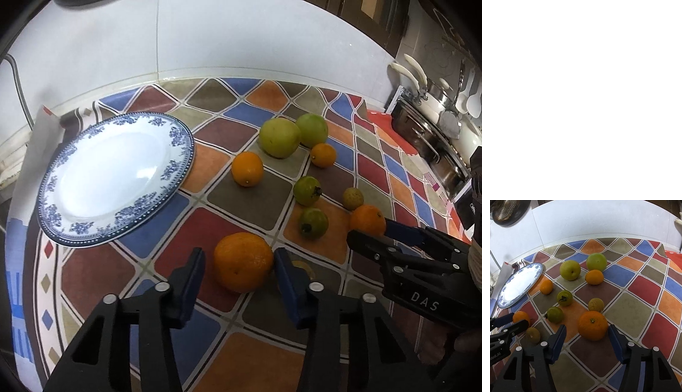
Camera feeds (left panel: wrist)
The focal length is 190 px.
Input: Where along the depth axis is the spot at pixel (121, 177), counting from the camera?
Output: 17.0cm
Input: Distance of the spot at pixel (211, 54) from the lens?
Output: 24.5cm
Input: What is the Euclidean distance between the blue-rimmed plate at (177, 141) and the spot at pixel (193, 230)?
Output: 11.3cm
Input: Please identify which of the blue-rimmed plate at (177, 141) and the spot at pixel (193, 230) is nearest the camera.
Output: the spot at pixel (193, 230)
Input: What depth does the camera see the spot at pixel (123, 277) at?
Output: 11.6cm
